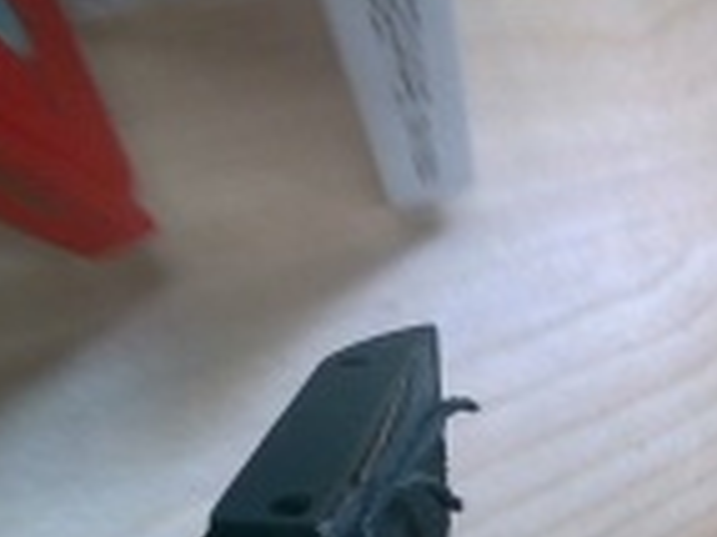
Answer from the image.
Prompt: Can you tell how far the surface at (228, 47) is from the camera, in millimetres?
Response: 211 mm

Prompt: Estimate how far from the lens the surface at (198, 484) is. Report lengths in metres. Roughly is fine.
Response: 0.18 m

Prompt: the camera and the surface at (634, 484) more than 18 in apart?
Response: no

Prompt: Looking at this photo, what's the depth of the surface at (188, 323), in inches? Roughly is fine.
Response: 7 in

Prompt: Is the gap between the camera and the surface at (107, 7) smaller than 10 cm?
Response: no

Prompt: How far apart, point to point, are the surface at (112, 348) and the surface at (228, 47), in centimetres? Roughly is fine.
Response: 6 cm

